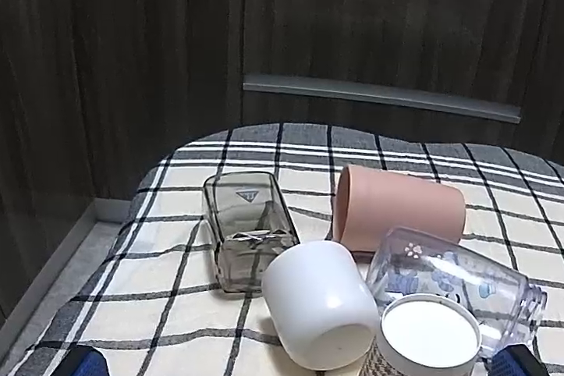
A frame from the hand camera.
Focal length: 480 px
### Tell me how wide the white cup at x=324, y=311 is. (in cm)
Approximately 6.3 cm.

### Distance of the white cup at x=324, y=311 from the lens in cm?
Approximately 27.9 cm.

